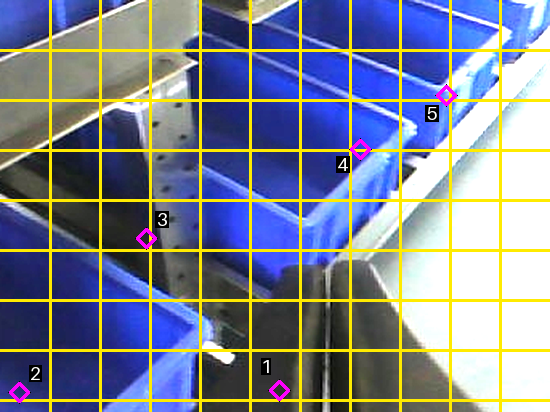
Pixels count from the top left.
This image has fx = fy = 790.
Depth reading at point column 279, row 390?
Depth: 3.3 inches.

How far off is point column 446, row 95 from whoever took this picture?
Estimated at 58.5 inches.

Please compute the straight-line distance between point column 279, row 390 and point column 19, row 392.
approx 40.2 inches

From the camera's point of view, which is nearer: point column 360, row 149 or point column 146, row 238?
Point column 146, row 238 is closer to the camera.

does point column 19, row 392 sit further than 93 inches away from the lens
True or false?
False

